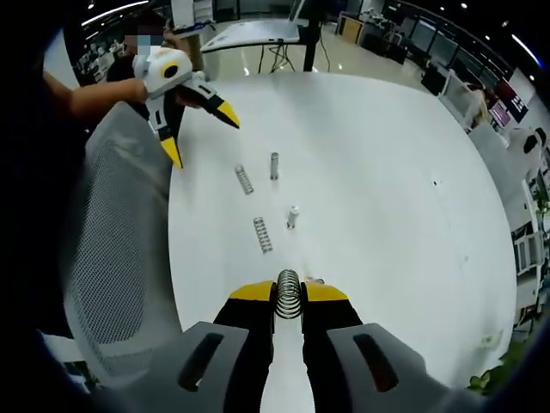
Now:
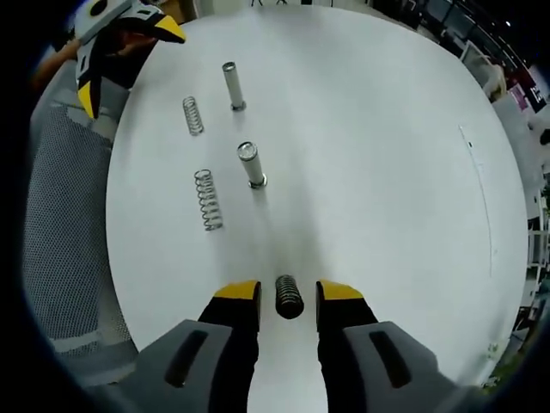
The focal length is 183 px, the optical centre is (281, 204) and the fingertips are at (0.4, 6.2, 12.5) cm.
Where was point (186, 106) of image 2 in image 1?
[238, 171]
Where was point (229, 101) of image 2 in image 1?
[269, 172]
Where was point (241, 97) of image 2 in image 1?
[276, 170]
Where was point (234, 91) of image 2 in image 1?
[273, 167]
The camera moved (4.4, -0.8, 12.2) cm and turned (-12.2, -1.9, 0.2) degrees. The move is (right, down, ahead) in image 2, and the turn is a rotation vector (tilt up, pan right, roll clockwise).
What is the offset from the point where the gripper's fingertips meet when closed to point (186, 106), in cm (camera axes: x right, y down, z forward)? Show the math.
Same point in image 1: (238, 171)
Lens distortion: too large to triangulate
Depth ≈ 17.5 cm
Right of the camera ≈ -11.4 cm
Down from the camera ≈ -11.8 cm
Offset = (right, down, depth) - fingertips = (-11.4, -11.8, 17.5) - (0.4, 6.2, 12.5) = (-11.8, -18.0, 5.0) cm
Would the fingertips close on that exact spot? no
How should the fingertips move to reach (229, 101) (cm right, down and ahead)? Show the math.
Same point in image 1: (269, 172)
Lens distortion: too large to triangulate
Depth ≈ 17.6 cm
Right of the camera ≈ -5.8 cm
Down from the camera ≈ -11.7 cm
Offset = (right, down, depth) - fingertips = (-5.8, -11.7, 17.6) - (0.4, 6.2, 12.5) = (-6.2, -17.9, 5.1) cm
Would the fingertips close on that exact spot? no
